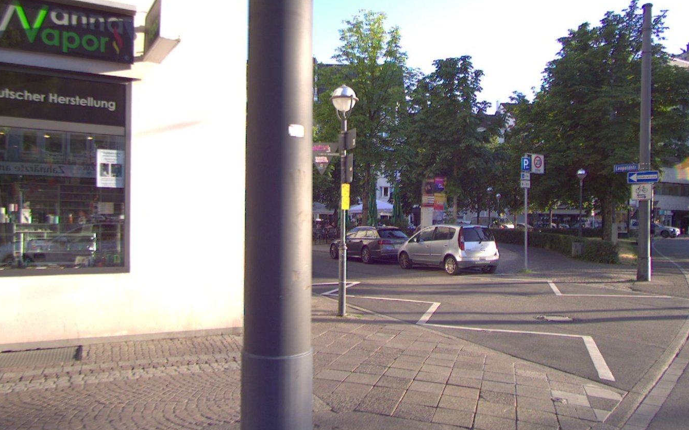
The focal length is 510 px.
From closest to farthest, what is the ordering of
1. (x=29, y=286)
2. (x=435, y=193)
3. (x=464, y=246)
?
(x=29, y=286)
(x=464, y=246)
(x=435, y=193)

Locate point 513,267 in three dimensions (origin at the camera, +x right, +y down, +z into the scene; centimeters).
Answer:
(564, 169, 1722)

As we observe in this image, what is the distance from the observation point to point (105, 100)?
231 inches

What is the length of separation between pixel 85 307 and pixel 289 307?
3.81 m

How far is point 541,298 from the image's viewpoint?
1107cm

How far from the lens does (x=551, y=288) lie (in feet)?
41.3

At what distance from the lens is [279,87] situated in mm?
2565

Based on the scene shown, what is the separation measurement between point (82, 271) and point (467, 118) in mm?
15473

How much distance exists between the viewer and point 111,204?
621 centimetres

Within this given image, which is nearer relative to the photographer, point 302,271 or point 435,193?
point 302,271

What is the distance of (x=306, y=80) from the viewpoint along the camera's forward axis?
2.61 metres

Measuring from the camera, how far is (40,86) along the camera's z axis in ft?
18.1

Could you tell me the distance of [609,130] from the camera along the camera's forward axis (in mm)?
22490

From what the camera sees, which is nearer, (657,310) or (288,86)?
(288,86)

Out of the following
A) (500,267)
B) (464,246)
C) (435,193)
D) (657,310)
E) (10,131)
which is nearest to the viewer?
(10,131)

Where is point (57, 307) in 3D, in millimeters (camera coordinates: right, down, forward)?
(-3196, 993, 5598)

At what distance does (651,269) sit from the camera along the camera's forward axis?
667 inches

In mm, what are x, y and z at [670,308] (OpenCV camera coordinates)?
(6016, 1661, 9601)

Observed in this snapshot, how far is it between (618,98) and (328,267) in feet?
47.7

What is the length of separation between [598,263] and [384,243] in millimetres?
7661

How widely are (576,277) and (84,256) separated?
13.1m

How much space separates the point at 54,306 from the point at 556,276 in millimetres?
13562
